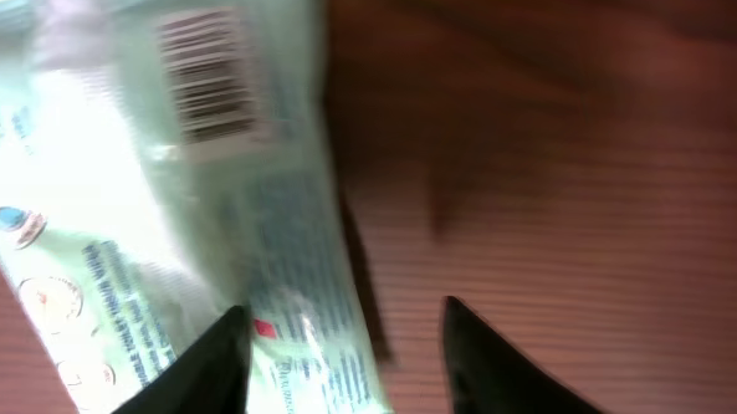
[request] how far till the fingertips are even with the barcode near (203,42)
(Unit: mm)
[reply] Something like 22 mm.
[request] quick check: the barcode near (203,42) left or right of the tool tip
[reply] Left, I think.
